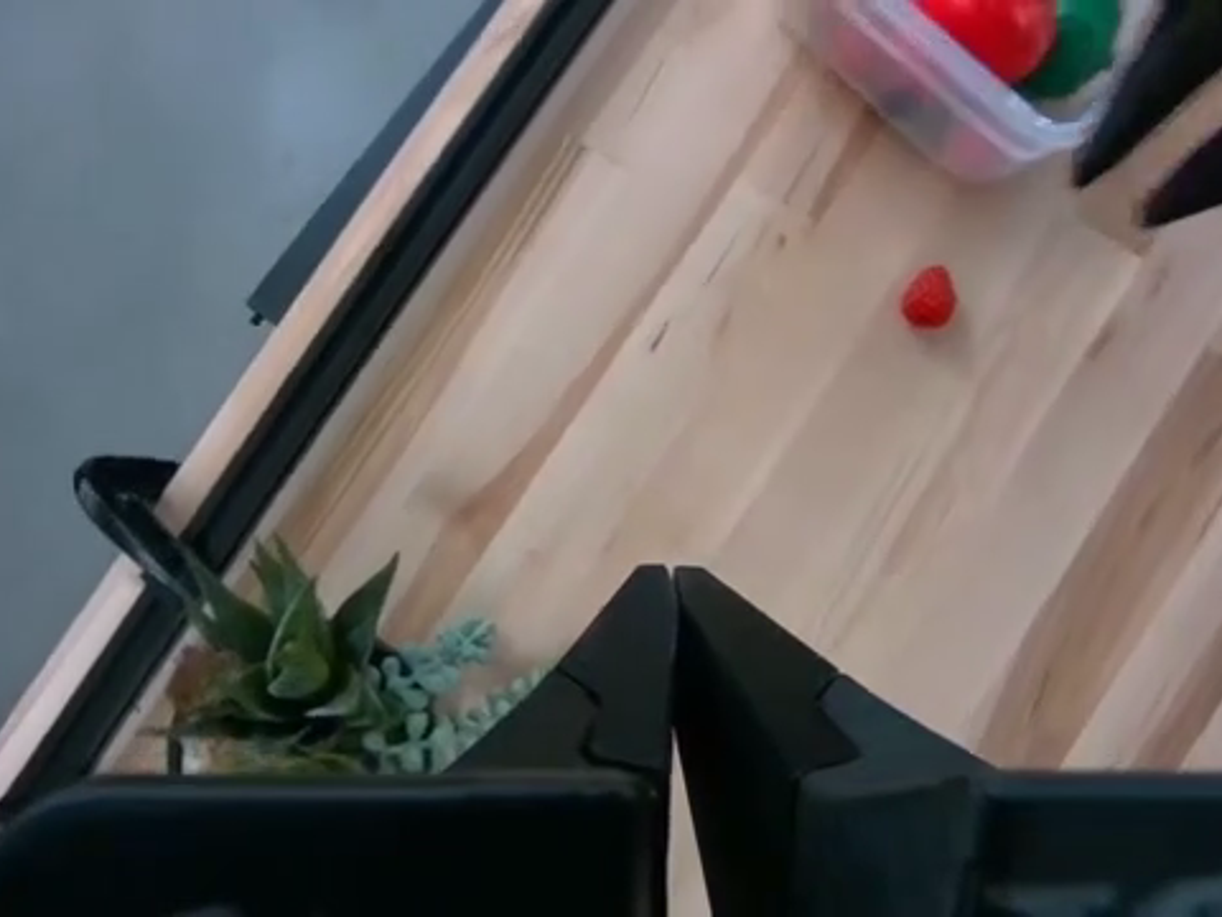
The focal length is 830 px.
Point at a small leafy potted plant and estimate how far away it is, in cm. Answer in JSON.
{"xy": [306, 699], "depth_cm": 28.7}
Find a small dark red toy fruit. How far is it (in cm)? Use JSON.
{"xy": [927, 296], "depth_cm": 36.2}
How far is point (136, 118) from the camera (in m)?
1.34
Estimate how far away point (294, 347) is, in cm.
37.7
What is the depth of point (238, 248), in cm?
132.2
